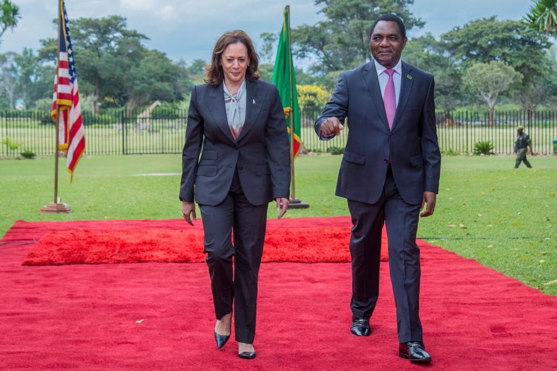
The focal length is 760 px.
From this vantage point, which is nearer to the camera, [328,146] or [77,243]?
[77,243]

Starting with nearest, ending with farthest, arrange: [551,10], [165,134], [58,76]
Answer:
[58,76] → [551,10] → [165,134]

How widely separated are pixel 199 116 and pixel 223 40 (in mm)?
466

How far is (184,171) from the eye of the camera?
457cm

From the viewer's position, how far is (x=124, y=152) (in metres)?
36.5

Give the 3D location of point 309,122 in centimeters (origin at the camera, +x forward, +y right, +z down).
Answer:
(4891, 198, -406)

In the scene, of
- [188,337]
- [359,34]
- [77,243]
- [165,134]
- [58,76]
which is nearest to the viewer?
[188,337]

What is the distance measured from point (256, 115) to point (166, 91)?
2587 inches

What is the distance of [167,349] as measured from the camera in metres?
4.49

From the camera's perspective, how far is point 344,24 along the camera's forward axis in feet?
206

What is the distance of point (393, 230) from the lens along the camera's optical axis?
14.8 ft

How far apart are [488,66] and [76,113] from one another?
4598 cm

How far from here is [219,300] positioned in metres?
4.57

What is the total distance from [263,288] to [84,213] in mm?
7233

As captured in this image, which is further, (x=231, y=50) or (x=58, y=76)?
(x=58, y=76)

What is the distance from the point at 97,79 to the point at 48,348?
66.1 metres

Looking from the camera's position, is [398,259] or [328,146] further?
[328,146]

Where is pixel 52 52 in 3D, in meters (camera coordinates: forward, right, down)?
(72.06, -21.29, -12.55)

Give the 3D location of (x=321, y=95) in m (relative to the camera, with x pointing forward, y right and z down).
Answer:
(48.88, 2.76, -5.73)

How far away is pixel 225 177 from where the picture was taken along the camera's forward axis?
4.44m

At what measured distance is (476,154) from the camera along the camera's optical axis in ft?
106

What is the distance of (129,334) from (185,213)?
2.95 ft

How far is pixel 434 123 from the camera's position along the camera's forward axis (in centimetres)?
465
